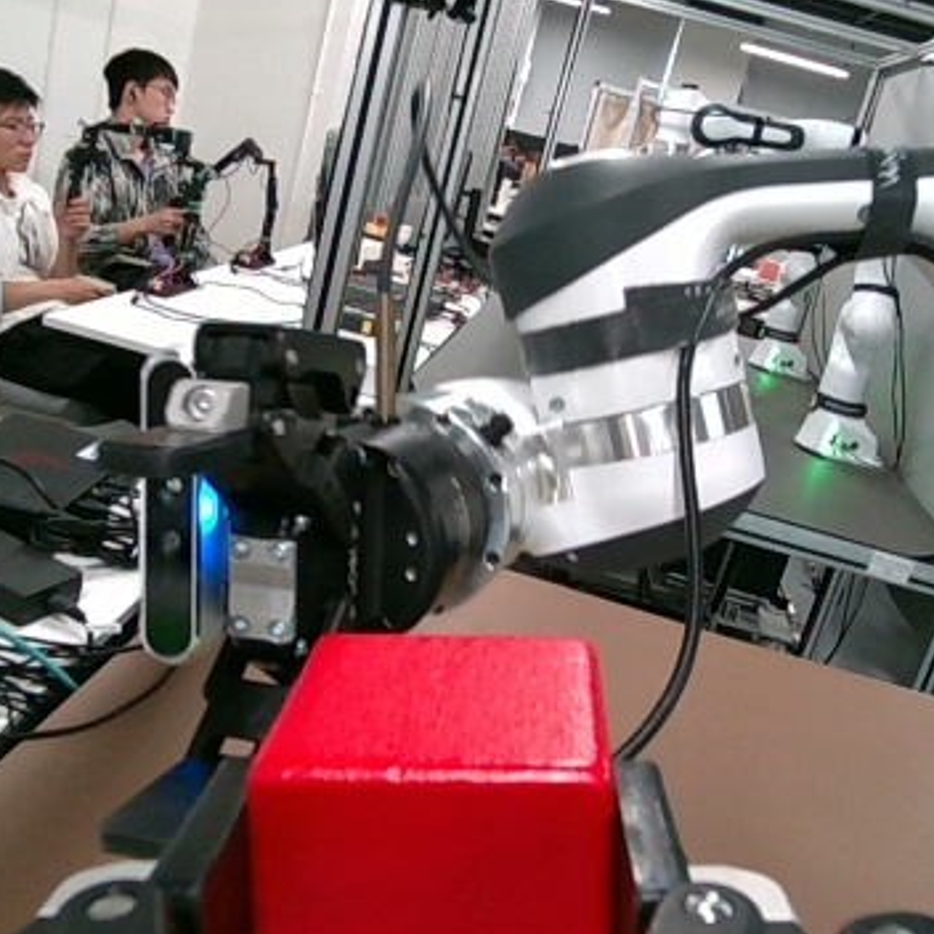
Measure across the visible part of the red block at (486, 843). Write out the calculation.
Real size ≈ 4.9 cm
Endpoints: (253, 843), (616, 843)
Apparent size = 616 - 253 = 363 px
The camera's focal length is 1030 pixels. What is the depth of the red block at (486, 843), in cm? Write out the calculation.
Distance from the camera = focal length · real size / apparent size = 1030 · 4.9 / 363 = 13.9 cm
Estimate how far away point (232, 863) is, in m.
0.136
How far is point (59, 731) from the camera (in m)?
0.881
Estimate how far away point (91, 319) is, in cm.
239.7
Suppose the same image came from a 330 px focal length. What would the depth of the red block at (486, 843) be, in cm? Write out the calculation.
Distance from the camera = focal length · real size / apparent size = 330 · 4.9 / 363 = 4.5 cm
